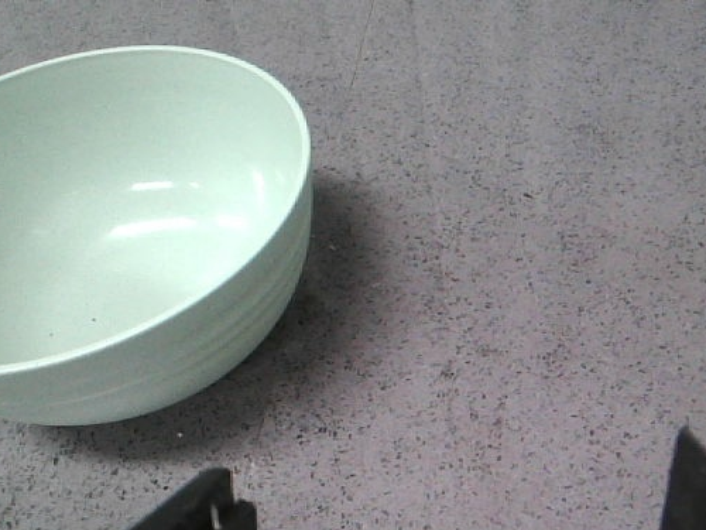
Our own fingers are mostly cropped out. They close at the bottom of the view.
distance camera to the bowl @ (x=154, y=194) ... 0.38 meters
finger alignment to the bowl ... 0.16 meters to the left, 0.00 meters up
